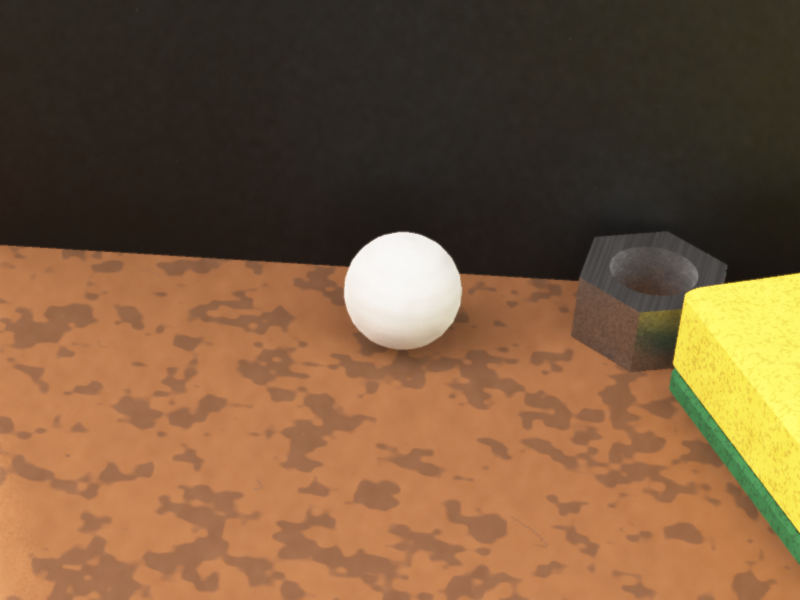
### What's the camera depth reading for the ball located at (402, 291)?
638 mm.

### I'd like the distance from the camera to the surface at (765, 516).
613 mm.

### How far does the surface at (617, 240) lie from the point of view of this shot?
672 mm.

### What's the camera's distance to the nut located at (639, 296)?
653 mm.

